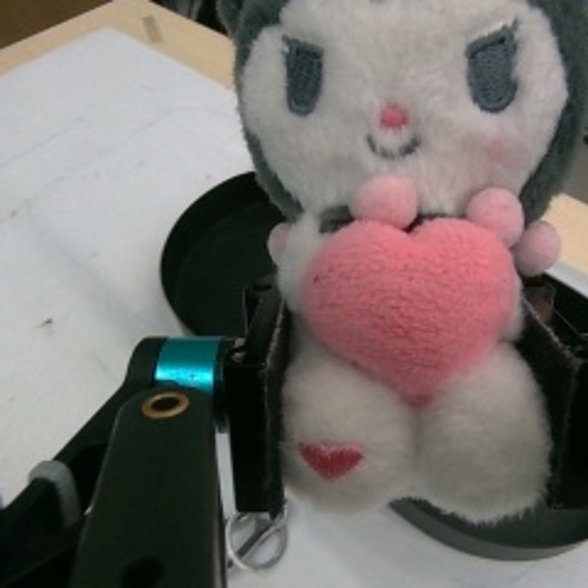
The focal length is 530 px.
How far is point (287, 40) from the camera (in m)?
0.079
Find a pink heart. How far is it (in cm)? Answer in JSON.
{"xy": [407, 292], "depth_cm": 7.2}
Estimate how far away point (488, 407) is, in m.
0.074
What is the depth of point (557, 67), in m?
0.076
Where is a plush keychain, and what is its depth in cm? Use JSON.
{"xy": [415, 99], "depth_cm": 7.7}
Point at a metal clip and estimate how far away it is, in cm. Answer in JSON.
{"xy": [253, 564], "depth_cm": 24.4}
